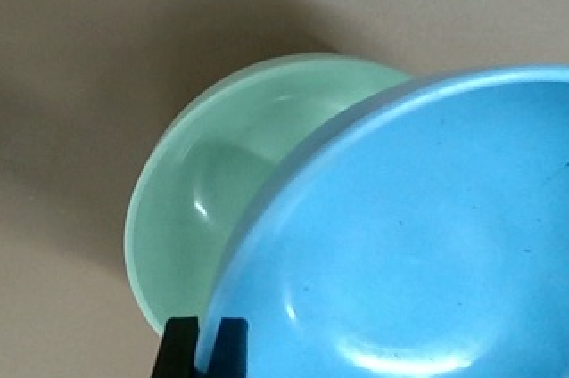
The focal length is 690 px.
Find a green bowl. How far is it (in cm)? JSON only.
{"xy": [230, 138], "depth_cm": 26.9}
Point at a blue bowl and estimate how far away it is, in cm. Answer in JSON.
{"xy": [523, 262], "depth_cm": 18.4}
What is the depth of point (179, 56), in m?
0.271
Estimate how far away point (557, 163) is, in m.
0.168
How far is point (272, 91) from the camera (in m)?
0.255
